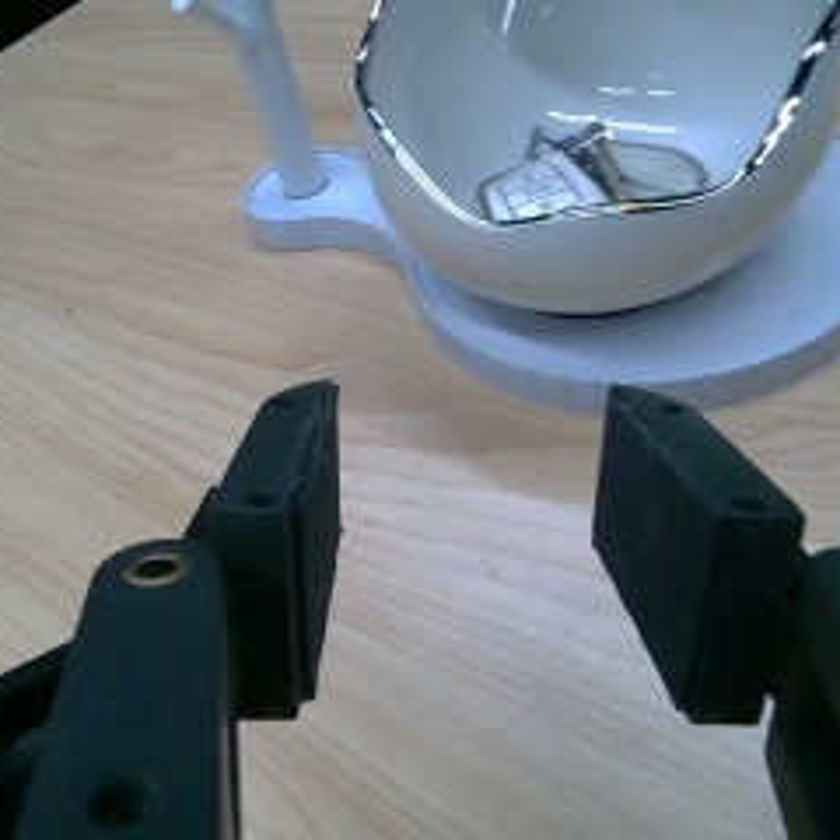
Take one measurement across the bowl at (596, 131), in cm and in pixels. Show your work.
Actual size ≈ 12.1 cm
Edges: (365, 157), (824, 157)
Size in pixels = 824 - 365 = 459 px
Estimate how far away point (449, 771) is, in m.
0.178
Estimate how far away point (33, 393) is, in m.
0.305
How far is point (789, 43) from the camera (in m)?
0.212
